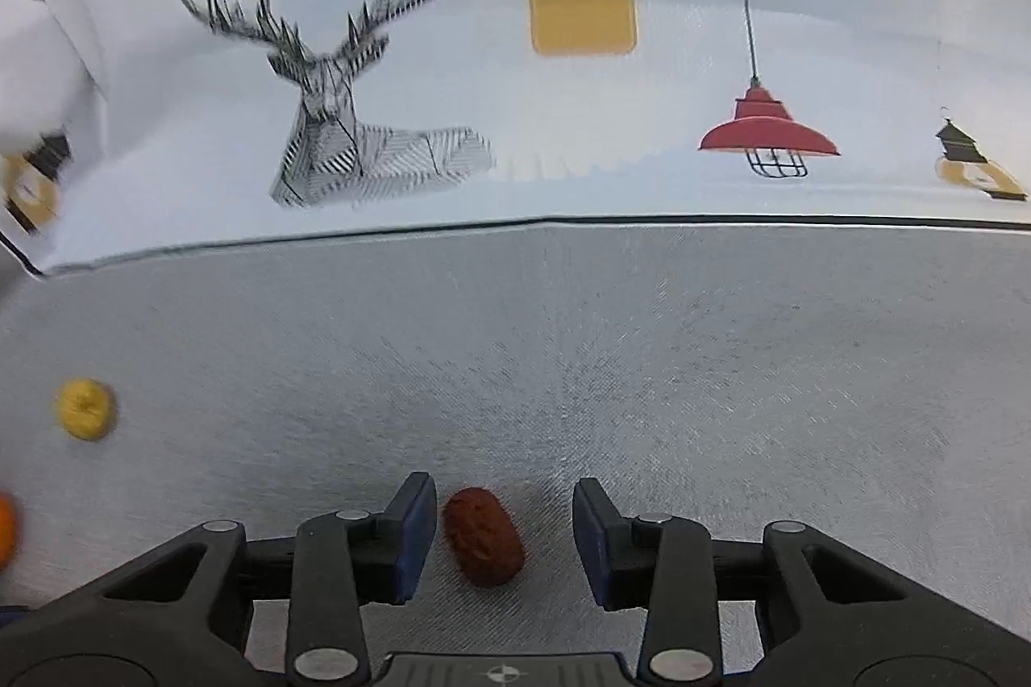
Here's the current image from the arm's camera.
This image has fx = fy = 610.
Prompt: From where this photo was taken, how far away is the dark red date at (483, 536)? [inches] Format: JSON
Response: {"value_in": 7.1}

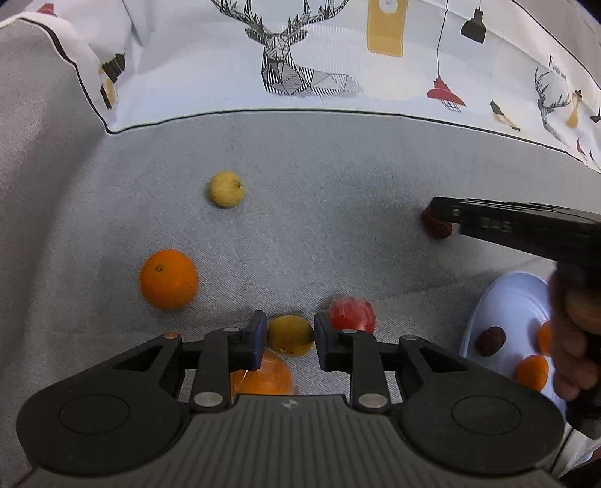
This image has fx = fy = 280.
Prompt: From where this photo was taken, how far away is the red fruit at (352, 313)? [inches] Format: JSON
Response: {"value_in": 6.6}

